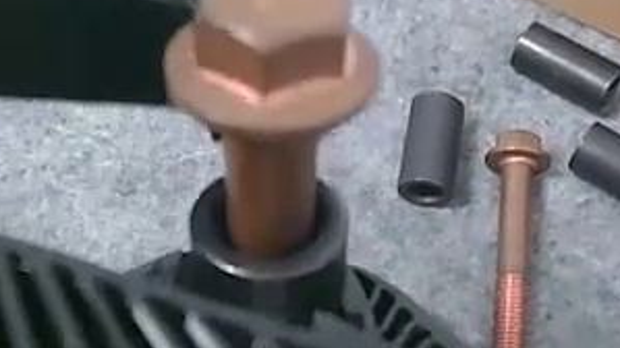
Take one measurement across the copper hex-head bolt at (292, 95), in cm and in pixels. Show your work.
Actual span ≈ 1.7 cm
Opposite edges: (212, 130), (378, 58)
Span in pixels = sqrt((378 - 212)^2 + (130 - 58)^2) = 181 px
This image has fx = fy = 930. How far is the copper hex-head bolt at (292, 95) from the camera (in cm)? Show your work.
Depth = focal length * actual span / span in pixels = 930 * 1.7 / 181 = 8.7 cm
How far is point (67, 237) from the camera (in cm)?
30.2
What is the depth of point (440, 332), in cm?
11.3
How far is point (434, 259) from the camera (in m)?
0.292
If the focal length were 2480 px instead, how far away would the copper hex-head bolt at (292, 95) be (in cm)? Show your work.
Depth = focal length * actual span / span in pixels = 2480 * 1.7 / 181 = 23.3 cm
